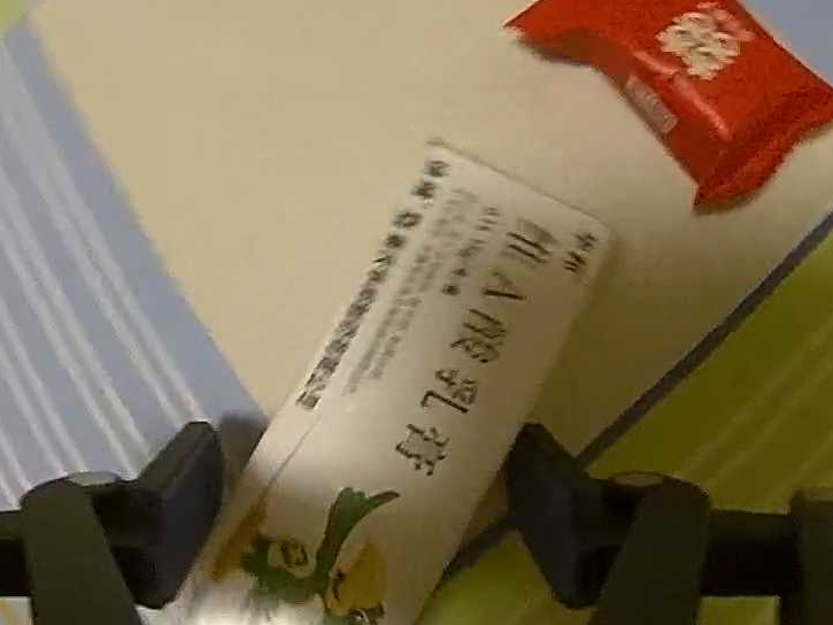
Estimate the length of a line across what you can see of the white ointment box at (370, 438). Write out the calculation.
True span ~ 3.6 cm
Endpoints: (289, 394), (480, 497)
Apparent span = sqrt((480 - 289)**2 + (497 - 394)**2) = 217 px
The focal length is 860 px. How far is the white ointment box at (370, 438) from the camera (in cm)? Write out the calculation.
Distance from the camera = focal length * true span / apparent span = 860 * 3.6 / 217 = 14.3 cm
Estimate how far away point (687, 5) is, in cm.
16.5
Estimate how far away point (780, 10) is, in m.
0.19
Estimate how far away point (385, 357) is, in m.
0.14
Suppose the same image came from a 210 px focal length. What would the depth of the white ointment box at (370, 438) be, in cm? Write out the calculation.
Distance from the camera = focal length * true span / apparent span = 210 * 3.6 / 217 = 3.5 cm
